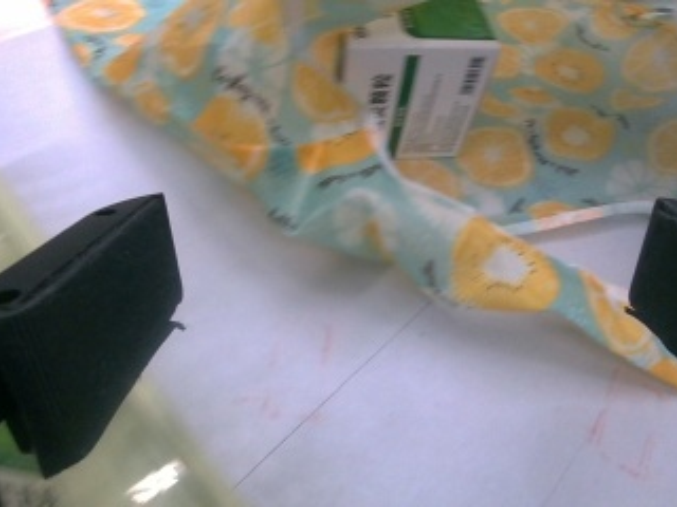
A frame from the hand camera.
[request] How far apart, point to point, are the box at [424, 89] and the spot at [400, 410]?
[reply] 156mm
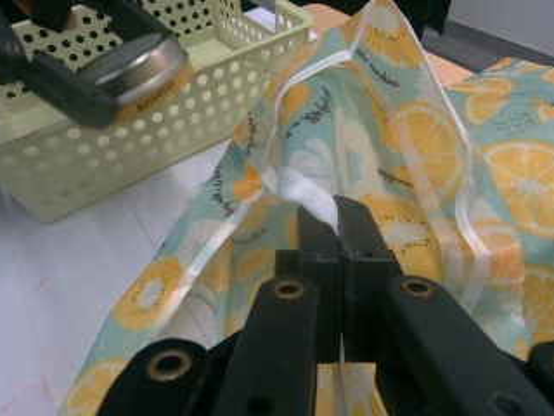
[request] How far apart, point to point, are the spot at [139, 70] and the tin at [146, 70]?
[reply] 3mm
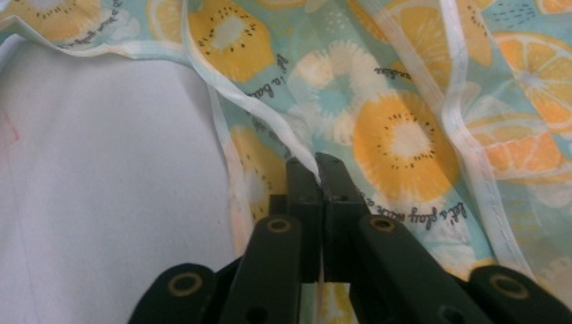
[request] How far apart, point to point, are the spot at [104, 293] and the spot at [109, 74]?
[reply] 85mm
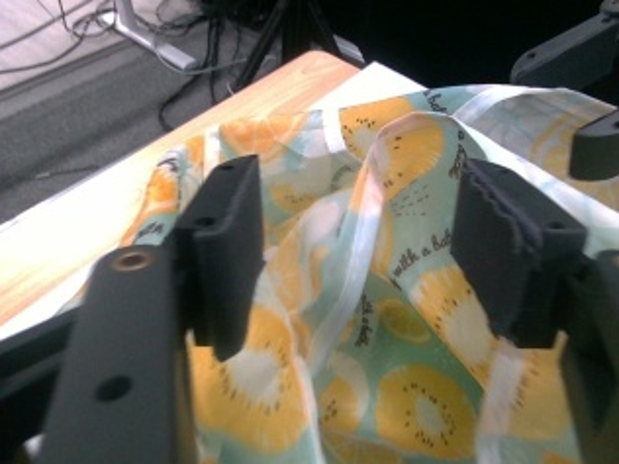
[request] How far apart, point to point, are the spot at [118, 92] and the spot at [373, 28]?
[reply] 912mm
